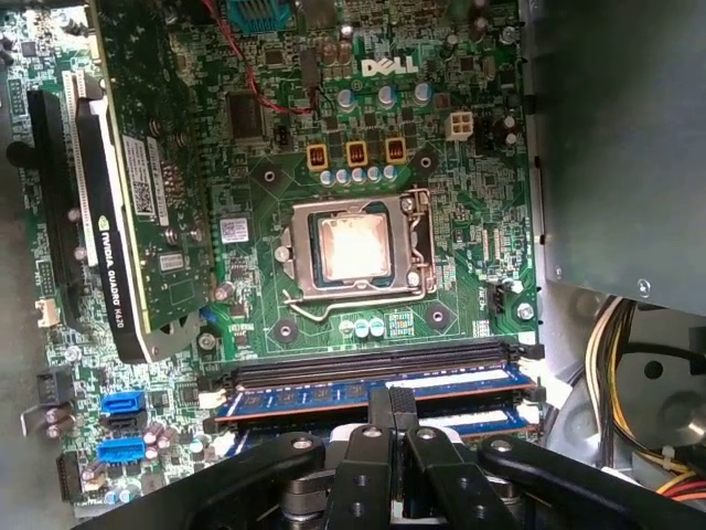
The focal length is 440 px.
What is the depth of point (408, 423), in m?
0.135
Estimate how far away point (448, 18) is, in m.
0.203
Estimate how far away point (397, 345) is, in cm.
21.6
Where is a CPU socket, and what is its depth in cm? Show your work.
Location: (366, 247)
Edge pixels: (281, 261), (432, 242)
Size in the image = √((432 - 281)² + (261 - 242)²) = 152 px
Actual size ≈ 7.3 cm
Distance = focal length × actual size / size in the image = 440 × 7.3 / 152 = 21.1 cm
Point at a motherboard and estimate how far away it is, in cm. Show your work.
Location: (292, 184)
Edge pixels: (34, 262), (530, 231)
Size in the image = √((530 - 34)² + (262 - 231)²) = 497 px
Actual size ≈ 24.2 cm
Distance = focal length × actual size / size in the image = 440 × 24.2 / 497 = 21.4 cm
